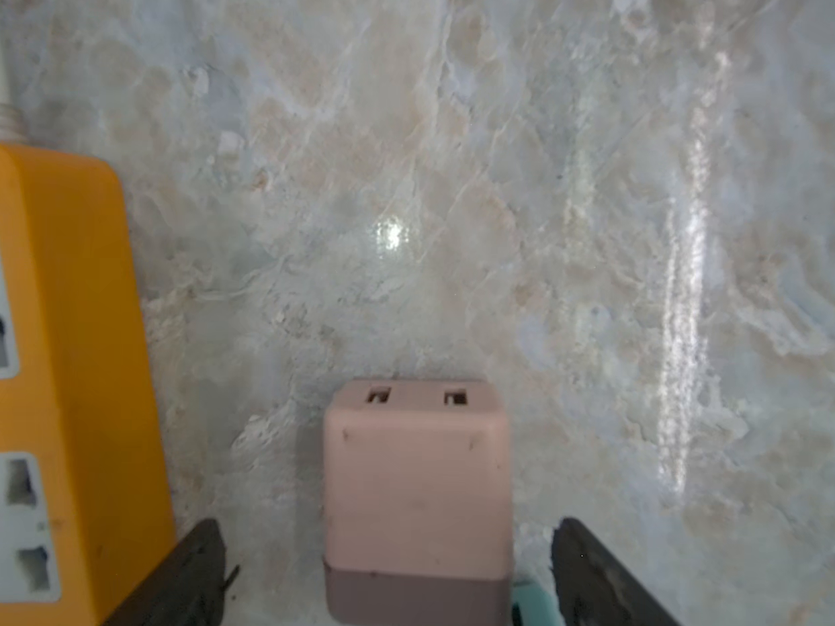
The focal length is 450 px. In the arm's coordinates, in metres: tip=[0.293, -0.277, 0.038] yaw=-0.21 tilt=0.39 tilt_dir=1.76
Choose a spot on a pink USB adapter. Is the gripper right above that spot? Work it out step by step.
Pink USB adapter: pixel (418, 498)
Where the gripper would land: (392, 531)
Gap right in the image: about 0.006 m
Gap up in the image: about 0.007 m
Image right, in the arm's axes = (cos(yaw), sin(yaw)) = (cos(-0.21), sin(-0.21)) = (0.978, -0.208)
Image up, in the arm's axes = (-sin(yaw), cos(yaw)) = (0.208, 0.978)
Move = gap right * image right + gap up * image up = 0.006 * (0.978, -0.208) + 0.007 * (0.208, 0.978) = (0.007, 0.006) m
New position = tip + move = (0.293, -0.277) + (0.007, 0.006) = (0.300, -0.271) m
Distance to move = sqrt(0.007^2 + 0.006^2) = 0.009 m
Lined up (within 0.02 m)? 0.009 < 0.02, so yes
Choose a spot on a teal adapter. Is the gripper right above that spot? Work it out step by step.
Teal adapter: pixel (529, 610)
Where the gripper would land: (392, 531)
Gap right in the image: about 0.032 m
Gap up in the image: about -0.028 m
Image right, in the arm's axes = (cos(yaw), sin(yaw)) = (cos(-0.21), sin(-0.21)) = (0.978, -0.208)
Image up, in the arm's axes = (-sin(yaw), cos(yaw)) = (0.208, 0.978)
Move = gap right * image right + gap up * image up = 0.032 * (0.978, -0.208) + (-0.028) * (0.208, 0.978) = (0.025, -0.034) m
New position = tip + move = (0.293, -0.277) + (0.025, -0.034) = (0.318, -0.311) m
Distance to move = sqrt(0.025^2 + (-0.034)^2) = 0.042 m
Lined up (within 0.02 m)? 0.042 >= 0.02, so no
